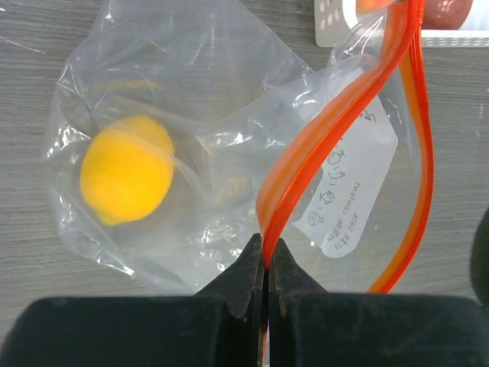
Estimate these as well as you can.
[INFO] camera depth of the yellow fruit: 25 cm
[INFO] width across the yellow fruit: 8 cm
